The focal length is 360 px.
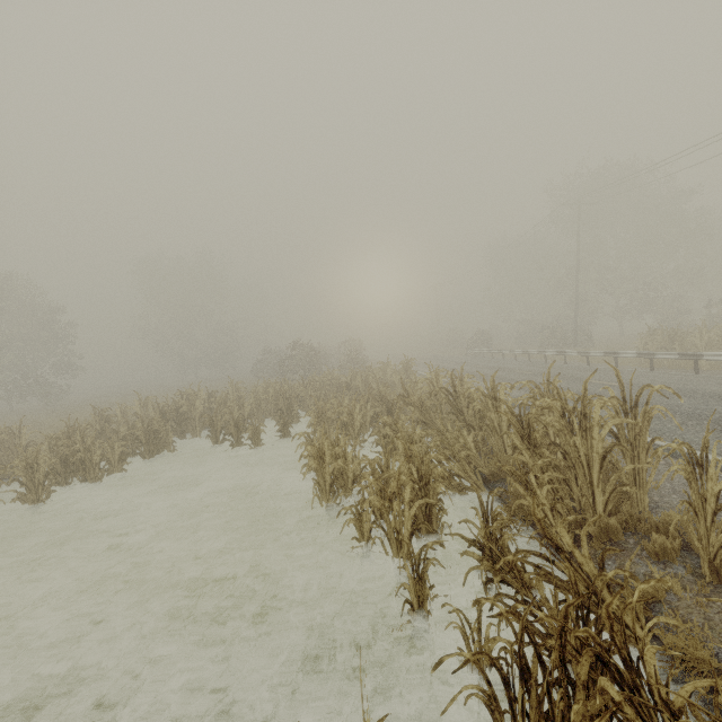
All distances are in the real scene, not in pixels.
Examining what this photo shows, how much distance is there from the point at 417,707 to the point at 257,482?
25.0 feet

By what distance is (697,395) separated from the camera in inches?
390

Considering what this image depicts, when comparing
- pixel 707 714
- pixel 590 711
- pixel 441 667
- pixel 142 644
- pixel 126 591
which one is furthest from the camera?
pixel 126 591

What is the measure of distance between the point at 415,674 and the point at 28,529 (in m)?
9.62

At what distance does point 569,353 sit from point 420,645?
69.4 ft

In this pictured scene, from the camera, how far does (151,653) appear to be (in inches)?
180

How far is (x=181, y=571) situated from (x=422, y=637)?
14.7ft

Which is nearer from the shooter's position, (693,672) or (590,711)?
(590,711)

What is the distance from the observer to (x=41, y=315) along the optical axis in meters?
29.9

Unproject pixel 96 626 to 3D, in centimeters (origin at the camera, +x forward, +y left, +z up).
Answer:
(517, 379, -381)

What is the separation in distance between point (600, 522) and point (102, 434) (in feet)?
47.0

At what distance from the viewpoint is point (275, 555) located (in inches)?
254

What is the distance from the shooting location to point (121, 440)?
1156cm

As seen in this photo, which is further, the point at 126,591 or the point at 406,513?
the point at 126,591

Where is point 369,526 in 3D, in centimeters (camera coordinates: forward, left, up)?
(535, -13, -245)

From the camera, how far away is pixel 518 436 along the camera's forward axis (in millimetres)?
5113

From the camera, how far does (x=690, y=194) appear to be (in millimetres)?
30234

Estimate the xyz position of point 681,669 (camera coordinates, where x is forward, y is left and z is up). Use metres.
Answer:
(2.81, -2.50, -2.40)

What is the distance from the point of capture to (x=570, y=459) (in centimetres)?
485

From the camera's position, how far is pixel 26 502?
9.06m

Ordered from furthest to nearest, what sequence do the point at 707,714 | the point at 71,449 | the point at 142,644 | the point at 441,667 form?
the point at 71,449 > the point at 142,644 > the point at 441,667 > the point at 707,714
